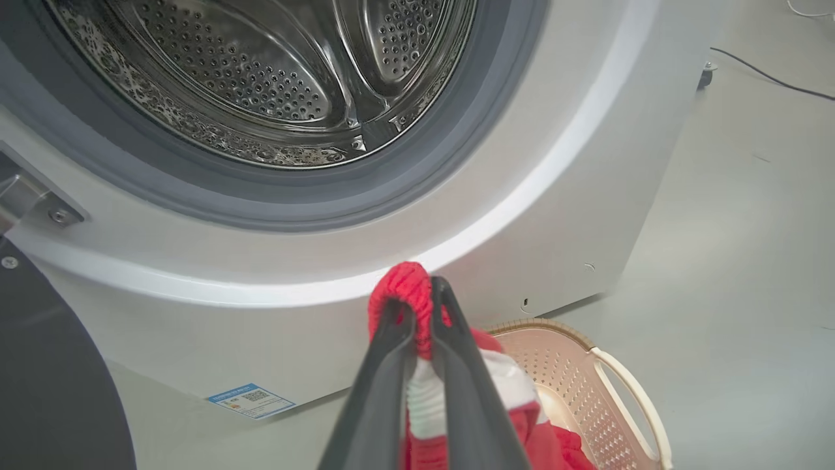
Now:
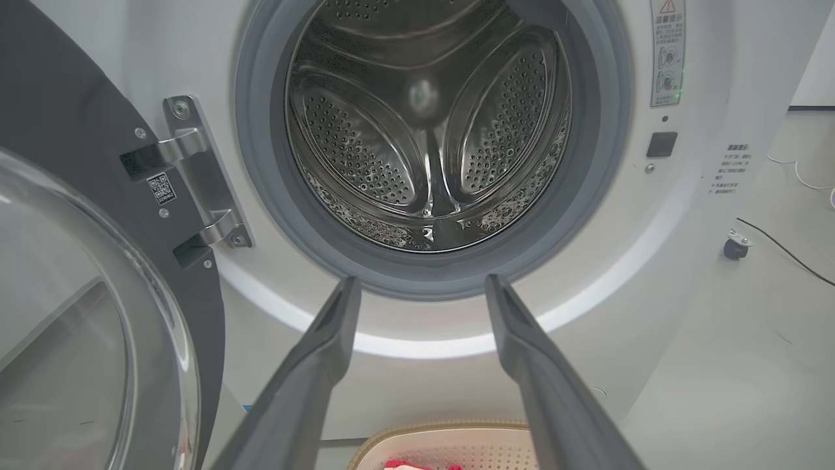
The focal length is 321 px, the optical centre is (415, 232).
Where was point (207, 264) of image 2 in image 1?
[9, 262]
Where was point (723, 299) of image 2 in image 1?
[694, 134]
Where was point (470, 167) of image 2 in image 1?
[383, 46]
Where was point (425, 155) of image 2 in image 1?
[324, 45]
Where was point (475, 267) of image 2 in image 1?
[407, 162]
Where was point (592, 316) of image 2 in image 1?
[564, 180]
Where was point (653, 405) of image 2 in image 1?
[641, 259]
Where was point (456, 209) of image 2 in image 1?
[385, 106]
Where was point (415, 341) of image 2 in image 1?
[365, 270]
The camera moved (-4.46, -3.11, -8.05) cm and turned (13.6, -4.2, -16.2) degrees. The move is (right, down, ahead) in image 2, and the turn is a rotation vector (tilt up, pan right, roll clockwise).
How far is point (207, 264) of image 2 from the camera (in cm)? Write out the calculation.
Same point in image 1: (9, 262)
Lens distortion: too large to triangulate
Estimated depth ≈ 25.6 cm
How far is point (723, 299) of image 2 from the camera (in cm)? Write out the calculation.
Same point in image 1: (694, 134)
Lens distortion: too large to triangulate
Estimated depth ≈ 71.8 cm
